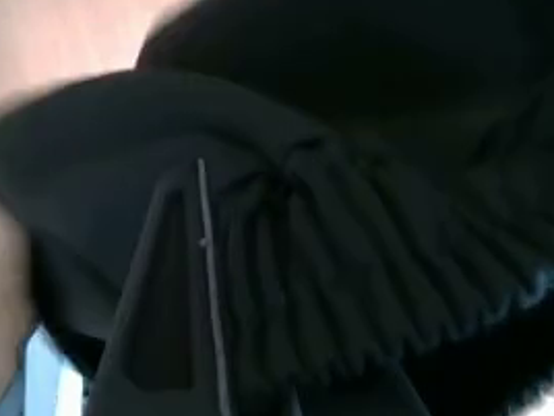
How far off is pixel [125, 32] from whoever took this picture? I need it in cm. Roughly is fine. 122 cm
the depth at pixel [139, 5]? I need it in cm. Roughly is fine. 123 cm
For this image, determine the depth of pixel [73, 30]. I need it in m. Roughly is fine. 1.19 m
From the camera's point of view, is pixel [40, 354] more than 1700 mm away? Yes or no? no
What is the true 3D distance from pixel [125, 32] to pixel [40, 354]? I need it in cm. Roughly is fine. 60 cm
